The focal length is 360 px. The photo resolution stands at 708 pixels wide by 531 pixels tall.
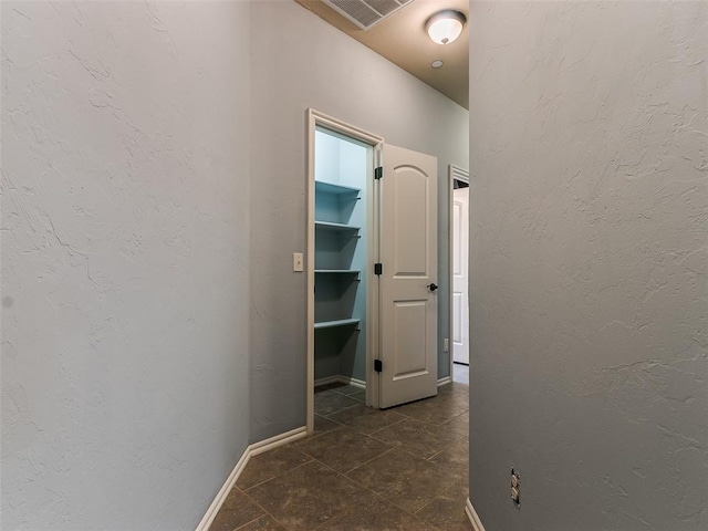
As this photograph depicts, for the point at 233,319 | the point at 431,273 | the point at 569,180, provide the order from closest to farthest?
the point at 569,180
the point at 233,319
the point at 431,273

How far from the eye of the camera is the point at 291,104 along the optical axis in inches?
88.2

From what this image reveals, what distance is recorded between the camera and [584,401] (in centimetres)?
81

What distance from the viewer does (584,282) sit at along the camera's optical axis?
81cm

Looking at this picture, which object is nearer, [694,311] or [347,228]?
[694,311]

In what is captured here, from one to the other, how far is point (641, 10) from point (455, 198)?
12.9 ft

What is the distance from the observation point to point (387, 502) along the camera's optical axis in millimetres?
1600

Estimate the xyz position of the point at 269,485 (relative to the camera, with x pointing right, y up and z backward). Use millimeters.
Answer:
(-411, -1068, -1729)

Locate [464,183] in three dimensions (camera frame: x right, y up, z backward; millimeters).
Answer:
(1234, 924, -3988)

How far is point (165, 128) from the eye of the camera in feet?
3.59

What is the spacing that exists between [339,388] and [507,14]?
2.98m

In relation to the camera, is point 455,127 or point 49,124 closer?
point 49,124

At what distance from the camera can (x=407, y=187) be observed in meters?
2.96

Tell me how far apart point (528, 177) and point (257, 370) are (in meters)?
1.68

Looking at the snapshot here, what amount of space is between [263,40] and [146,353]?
192 cm

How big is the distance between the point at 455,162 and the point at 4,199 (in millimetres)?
3436

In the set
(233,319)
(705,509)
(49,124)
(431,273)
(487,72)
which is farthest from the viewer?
(431,273)

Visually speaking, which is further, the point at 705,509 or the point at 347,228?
the point at 347,228

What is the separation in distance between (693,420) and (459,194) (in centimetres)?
419

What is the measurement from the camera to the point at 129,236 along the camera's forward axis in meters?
0.92

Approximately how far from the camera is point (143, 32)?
972 millimetres

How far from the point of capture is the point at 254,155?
205 cm

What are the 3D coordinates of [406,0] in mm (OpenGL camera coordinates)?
(322, 1622, -2178)
